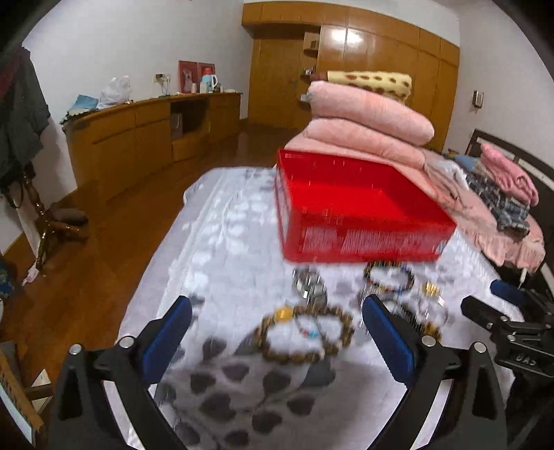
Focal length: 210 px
The spot at (132, 146) sits 114.3 centimetres from the camera.
In the real scene, the spot at (343, 220) and the spot at (169, 335) are separated by 17.6 centimetres, point to point.
Depth comparison of the spot at (429, 87) and the spot at (264, 412): the farther is the spot at (429, 87).
In the real scene, the spot at (179, 397) and the spot at (264, 412) are separated by 6.2 centimetres, point to point.
